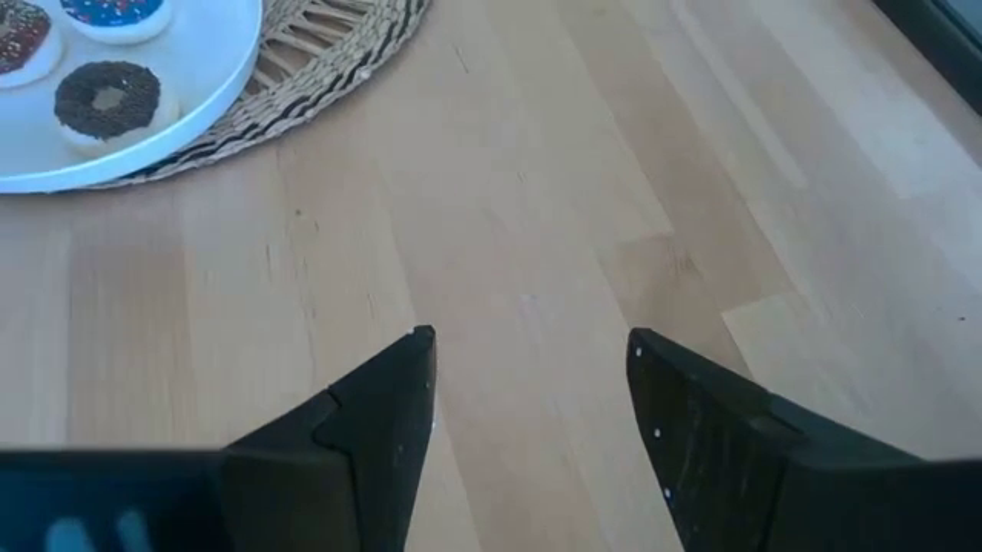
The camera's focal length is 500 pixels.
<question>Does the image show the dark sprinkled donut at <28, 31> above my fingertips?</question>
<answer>Yep.</answer>
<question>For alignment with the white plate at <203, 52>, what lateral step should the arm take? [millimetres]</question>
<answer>164 millimetres left or so.</answer>
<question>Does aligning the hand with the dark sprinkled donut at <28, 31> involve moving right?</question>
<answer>Nope</answer>
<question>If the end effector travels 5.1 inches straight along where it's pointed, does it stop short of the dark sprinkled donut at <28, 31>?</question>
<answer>Yep</answer>
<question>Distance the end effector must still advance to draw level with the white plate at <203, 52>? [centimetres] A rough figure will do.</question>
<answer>I'd say 19 centimetres.</answer>
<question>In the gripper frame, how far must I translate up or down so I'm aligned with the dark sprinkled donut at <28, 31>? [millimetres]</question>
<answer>It's 82 millimetres up.</answer>
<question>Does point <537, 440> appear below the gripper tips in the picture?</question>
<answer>Yep.</answer>
